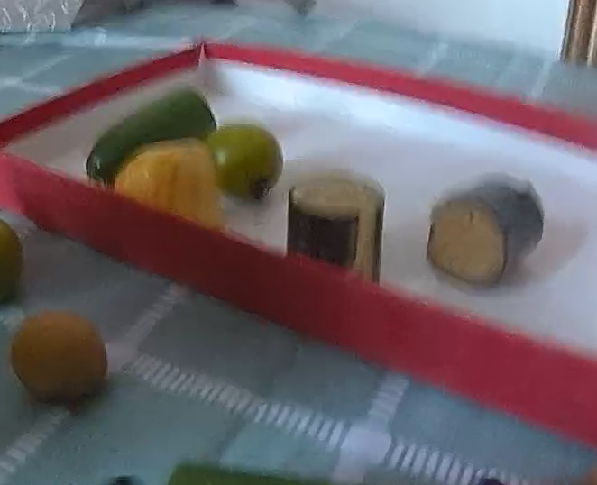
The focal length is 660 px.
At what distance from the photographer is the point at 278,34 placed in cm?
57.1

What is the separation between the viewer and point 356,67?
1.262 ft

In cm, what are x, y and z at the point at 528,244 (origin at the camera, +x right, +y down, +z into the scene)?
(8.7, 0.0, 24.7)

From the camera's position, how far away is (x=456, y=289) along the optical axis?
0.248 meters

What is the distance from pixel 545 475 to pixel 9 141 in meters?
0.287

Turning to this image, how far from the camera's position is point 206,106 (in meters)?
0.331

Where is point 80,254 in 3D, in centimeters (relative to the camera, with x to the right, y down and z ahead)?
(-9.0, 0.4, 27.0)

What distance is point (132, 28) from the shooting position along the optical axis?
582 millimetres

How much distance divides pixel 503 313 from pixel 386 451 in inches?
3.10

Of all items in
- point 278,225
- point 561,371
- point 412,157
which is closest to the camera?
point 561,371

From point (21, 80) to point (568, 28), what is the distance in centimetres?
50.1

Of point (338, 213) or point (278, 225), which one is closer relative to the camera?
point (338, 213)

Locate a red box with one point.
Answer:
[516, 368]

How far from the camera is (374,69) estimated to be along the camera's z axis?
37.9cm

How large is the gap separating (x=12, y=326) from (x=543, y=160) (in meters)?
0.266

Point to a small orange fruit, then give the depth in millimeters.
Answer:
(58, 356), 191 millimeters

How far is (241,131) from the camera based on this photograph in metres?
0.293

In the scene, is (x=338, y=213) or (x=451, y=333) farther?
(x=338, y=213)

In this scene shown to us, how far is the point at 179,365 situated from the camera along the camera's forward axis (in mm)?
216
